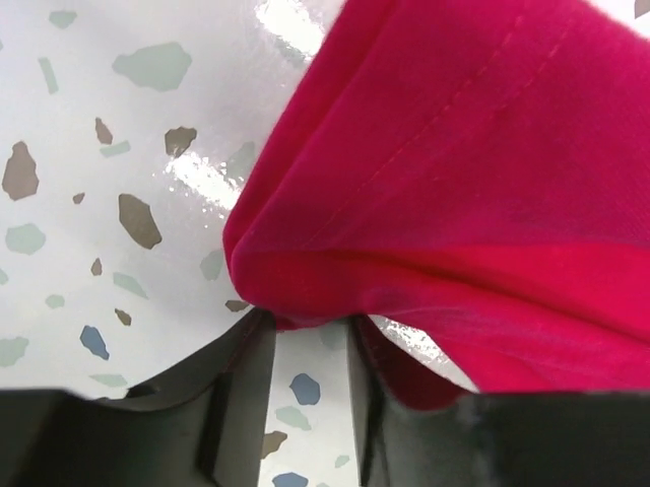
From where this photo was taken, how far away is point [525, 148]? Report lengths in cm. 10.5 centimeters from the camera.
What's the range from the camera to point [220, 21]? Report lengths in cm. I'd say 12.1 centimeters.
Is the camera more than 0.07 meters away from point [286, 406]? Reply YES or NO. YES
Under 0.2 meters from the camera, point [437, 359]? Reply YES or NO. YES
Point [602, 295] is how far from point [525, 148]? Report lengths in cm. The distance is about 6.1 centimeters.
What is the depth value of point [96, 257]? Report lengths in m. Maybe 0.145 meters.
